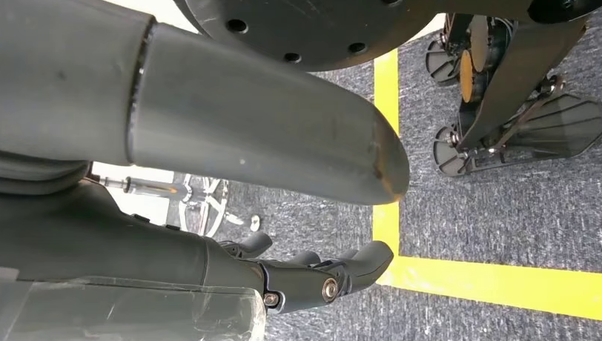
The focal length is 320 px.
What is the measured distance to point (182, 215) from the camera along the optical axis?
123.0 centimetres

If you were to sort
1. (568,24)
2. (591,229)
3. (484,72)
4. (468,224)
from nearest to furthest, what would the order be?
(568,24)
(484,72)
(591,229)
(468,224)

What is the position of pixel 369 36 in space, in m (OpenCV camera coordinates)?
(0.033, -0.064, 0.152)

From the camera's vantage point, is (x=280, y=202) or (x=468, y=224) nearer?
(x=468, y=224)

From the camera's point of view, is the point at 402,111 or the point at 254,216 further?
the point at 254,216

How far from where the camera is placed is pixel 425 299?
60.7 centimetres

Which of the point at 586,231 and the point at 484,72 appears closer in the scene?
the point at 484,72

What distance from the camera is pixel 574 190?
479 mm

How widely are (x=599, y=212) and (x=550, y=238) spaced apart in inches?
2.82

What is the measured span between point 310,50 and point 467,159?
20.13 inches

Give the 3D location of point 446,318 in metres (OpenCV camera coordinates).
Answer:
(0.267, 0.271, 0.574)

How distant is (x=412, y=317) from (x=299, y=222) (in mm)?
385

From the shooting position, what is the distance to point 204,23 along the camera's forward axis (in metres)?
0.146

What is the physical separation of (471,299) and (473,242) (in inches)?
3.90

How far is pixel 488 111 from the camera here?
1.220 ft

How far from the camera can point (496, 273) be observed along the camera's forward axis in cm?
53.2

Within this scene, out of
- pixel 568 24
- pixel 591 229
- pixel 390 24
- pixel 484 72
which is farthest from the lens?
pixel 591 229

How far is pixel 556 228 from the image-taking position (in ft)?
1.597

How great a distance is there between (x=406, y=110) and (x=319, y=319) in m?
0.543

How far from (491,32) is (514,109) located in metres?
0.130

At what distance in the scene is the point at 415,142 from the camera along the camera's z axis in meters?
0.684

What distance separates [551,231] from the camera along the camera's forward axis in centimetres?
49.0

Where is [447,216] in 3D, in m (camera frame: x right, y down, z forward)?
(0.282, 0.089, 0.608)
